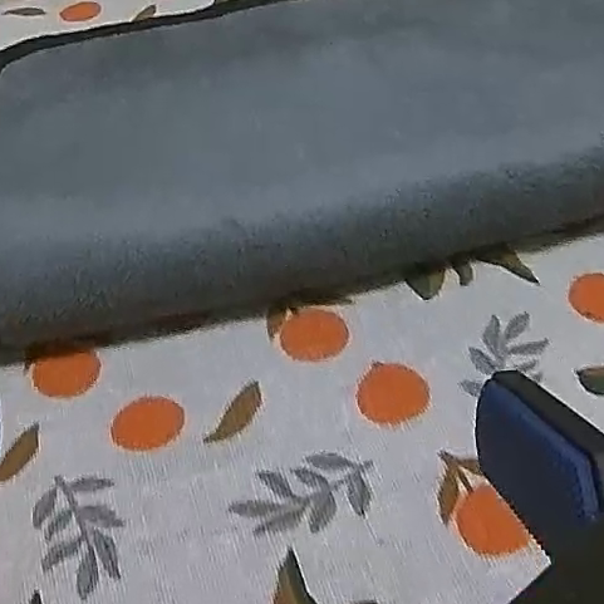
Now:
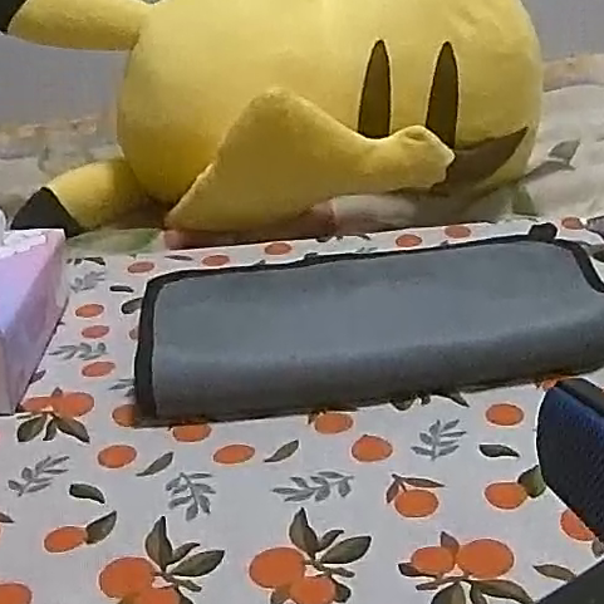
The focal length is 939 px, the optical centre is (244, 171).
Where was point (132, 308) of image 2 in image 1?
out of view
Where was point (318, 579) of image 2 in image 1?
out of view
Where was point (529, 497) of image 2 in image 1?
out of view
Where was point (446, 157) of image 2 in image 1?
out of view
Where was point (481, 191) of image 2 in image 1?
out of view
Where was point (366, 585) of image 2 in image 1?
out of view
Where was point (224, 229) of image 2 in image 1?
out of view
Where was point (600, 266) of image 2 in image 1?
out of view
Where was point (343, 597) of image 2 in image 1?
out of view
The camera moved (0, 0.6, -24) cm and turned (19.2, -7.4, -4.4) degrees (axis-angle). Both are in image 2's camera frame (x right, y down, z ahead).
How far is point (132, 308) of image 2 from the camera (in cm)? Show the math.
Match in image 1: out of view, so can't triangulate
Estimated depth ≈ 63.4 cm
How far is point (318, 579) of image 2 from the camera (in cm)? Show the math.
Match in image 1: out of view, so can't triangulate
Estimated depth ≈ 36.4 cm
